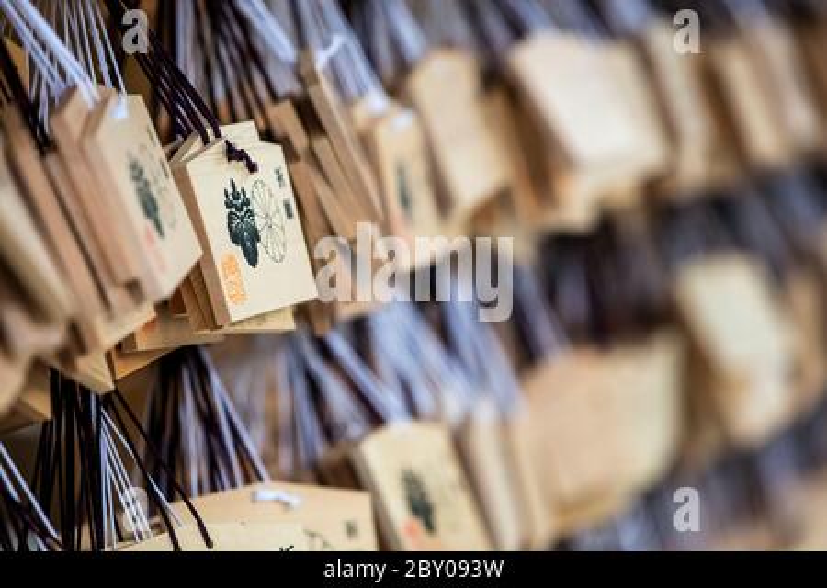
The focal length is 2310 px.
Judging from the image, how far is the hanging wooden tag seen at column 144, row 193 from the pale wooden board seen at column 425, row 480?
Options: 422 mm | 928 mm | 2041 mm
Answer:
422 mm
